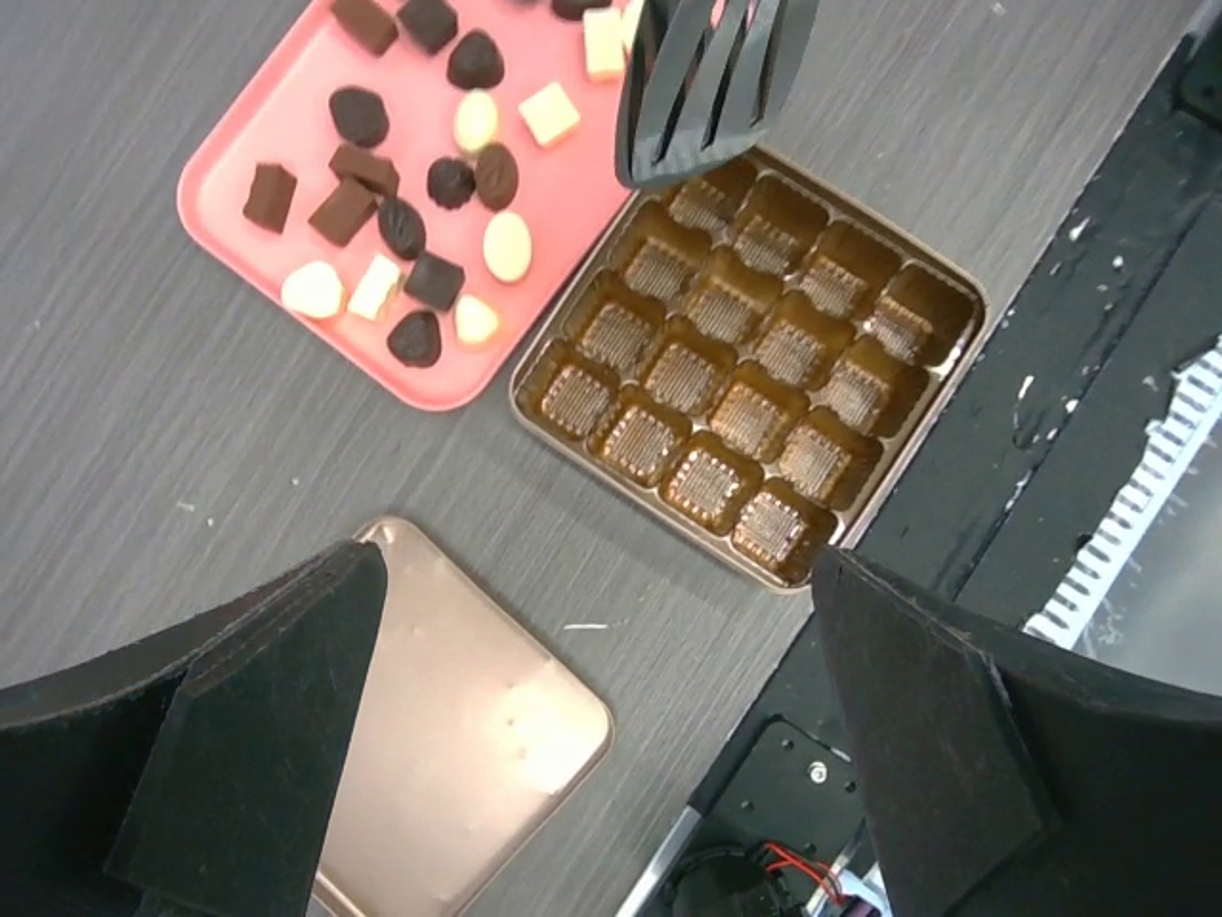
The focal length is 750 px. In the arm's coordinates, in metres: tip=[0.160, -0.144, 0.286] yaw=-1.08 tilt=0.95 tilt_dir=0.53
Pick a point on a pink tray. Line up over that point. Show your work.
Pink tray: pixel (277, 123)
Where the gripper would land: (628, 529)
Gap right in the picture ~ -0.204 m
Gap up in the picture ~ 0.240 m
Picture right, in the arm's axes = (cos(yaw), sin(yaw)) = (cos(-1.08), sin(-1.08)) = (0.471, -0.882)
Picture up, in the arm's axes = (-sin(yaw), cos(yaw)) = (0.882, 0.471)
Move = gap right * picture right + gap up * picture up = -0.204 * (0.471, -0.882) + 0.240 * (0.882, 0.471) = (0.116, 0.293) m
New position = tip + move = (0.160, -0.144) + (0.116, 0.293) = (0.276, 0.149) m
Distance to move = sqrt(0.116**2 + 0.293**2) = 0.315 m
Lined up before moving (within 0.02 m)? 0.315 >= 0.02, so no
